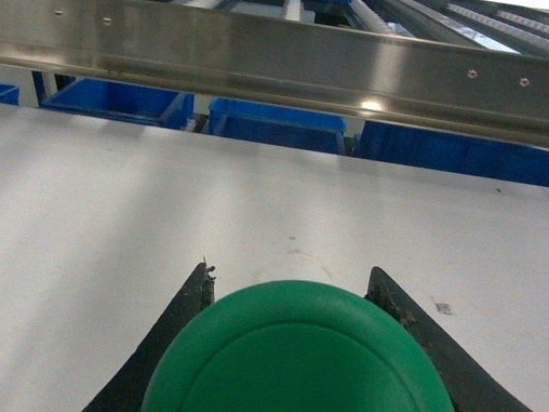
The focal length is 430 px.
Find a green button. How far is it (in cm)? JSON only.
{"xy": [299, 360], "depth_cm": 6.1}
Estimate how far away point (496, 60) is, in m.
0.472
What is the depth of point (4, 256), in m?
0.402
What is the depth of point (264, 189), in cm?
51.8
